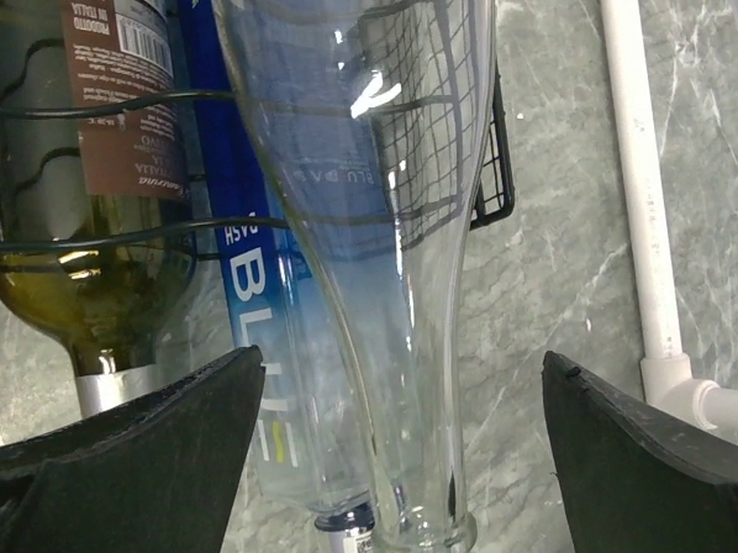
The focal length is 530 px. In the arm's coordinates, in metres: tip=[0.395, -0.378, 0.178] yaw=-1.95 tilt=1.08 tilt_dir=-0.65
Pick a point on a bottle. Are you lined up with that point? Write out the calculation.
Bottle: at (73, 178)
Going straight down, the gripper lands at: (395, 362)
Error right in the image ~ -0.092 m
Error up in the image ~ 0.063 m
Image right, in the arm's axes = (cos(yaw), sin(yaw)) = (cos(-1.95), sin(-1.95)) = (-0.370, -0.929)
Image up, in the arm's axes = (-sin(yaw), cos(yaw)) = (0.929, -0.370)
Move = error right * image right + error up * image up = -0.092 * (-0.370, -0.929) + 0.063 * (0.929, -0.370) = (0.093, 0.062) m
Goal = tip + move = (0.395, -0.378) + (0.093, 0.062) = (0.488, -0.316) m
Length of the move = sqrt(0.093**2 + 0.062**2) = 0.112 m
Lined up (within 0.02 m)? 0.112 >= 0.02, so no
